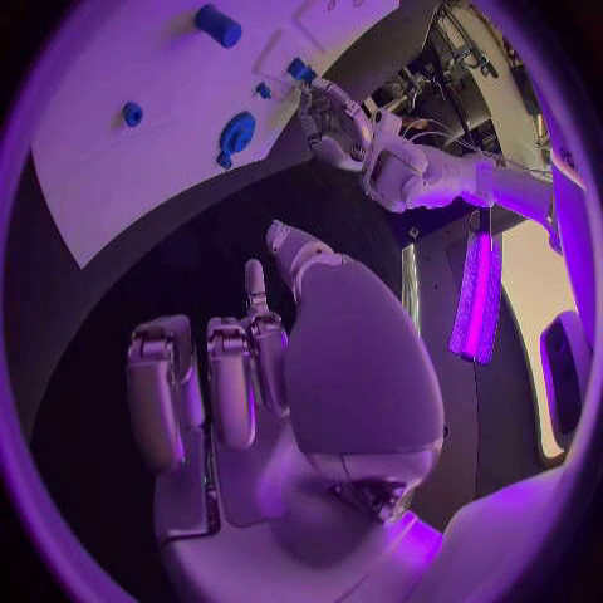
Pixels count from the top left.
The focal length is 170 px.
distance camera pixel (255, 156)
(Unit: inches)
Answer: Depth: 12.1 in.
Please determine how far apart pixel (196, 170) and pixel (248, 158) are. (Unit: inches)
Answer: Estimated: 5.5 in.
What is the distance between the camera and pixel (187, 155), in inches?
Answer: I'd estimate 6.1 in.
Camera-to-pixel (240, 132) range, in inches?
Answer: It's about 7.3 in away.
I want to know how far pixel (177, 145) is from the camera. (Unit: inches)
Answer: I'd estimate 5.1 in.
